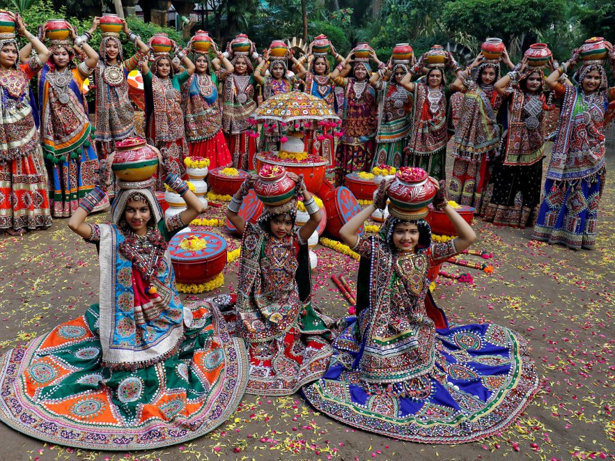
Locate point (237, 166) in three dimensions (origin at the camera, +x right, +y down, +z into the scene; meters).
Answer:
(-1.46, -1.35, 10.35)

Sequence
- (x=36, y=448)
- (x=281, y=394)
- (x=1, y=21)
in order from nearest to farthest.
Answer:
1. (x=36, y=448)
2. (x=281, y=394)
3. (x=1, y=21)

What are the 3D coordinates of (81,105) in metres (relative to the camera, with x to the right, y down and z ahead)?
(-3.55, -1.96, 7.70)

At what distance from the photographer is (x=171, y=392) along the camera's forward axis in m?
3.81

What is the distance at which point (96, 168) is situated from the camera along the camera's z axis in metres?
8.24

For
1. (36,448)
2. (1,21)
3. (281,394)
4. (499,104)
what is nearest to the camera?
(36,448)

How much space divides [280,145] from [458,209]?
2.73 m

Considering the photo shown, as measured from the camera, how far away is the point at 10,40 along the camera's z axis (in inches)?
256

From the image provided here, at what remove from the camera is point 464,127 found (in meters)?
8.42

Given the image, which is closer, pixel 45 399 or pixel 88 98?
pixel 45 399

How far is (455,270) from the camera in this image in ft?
21.7

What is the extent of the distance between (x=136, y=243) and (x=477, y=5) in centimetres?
1948

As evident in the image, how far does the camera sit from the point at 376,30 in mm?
28836

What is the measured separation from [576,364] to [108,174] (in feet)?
14.4

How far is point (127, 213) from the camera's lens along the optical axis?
3.79 metres

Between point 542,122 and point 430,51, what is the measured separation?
82.8 inches

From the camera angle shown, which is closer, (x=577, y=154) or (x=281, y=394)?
(x=281, y=394)

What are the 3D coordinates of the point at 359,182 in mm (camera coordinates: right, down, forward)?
(836, -786, 8092)

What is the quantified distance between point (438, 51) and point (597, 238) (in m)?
3.88

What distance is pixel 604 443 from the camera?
363 cm

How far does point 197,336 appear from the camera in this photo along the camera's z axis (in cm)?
434

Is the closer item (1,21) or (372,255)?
(372,255)

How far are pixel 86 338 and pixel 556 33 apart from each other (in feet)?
71.7
